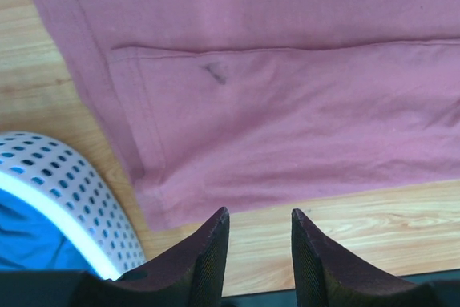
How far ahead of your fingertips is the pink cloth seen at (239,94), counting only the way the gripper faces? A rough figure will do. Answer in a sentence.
Only counting the approach direction, the pink cloth seen at (239,94) is forward of the fingertip plane by 11 cm.
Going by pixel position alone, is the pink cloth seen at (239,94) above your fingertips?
Yes.
